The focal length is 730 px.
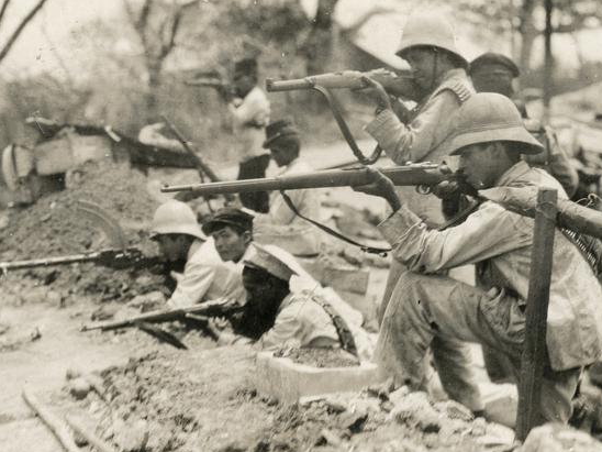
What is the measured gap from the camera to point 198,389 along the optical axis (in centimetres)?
406

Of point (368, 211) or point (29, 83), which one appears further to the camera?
point (29, 83)

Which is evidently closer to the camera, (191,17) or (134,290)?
(134,290)

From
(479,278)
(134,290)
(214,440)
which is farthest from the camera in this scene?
(134,290)

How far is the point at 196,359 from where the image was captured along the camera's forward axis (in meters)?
4.70

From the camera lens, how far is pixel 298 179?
4.01 m

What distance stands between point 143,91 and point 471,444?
1449 centimetres

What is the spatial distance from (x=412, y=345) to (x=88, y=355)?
3131 millimetres

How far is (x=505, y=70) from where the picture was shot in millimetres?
5744

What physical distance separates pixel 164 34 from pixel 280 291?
12.9 metres

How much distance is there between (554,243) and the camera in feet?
10.8

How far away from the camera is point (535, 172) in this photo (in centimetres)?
358

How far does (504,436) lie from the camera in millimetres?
3319

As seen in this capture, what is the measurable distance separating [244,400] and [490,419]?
155 cm

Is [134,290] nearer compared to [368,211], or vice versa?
[134,290]

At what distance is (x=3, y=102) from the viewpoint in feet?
49.0

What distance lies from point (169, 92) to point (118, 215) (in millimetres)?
7286

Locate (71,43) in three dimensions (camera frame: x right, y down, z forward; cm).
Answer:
(-449, -358, 1411)

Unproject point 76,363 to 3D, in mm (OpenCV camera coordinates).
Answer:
(-1751, 1071, 5608)

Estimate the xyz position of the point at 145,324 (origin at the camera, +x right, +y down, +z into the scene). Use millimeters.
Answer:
(-1113, 708, 5165)

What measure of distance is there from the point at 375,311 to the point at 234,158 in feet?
31.8

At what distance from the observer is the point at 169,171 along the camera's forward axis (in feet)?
42.0

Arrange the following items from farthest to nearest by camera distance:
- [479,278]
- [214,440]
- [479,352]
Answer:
[479,352], [479,278], [214,440]
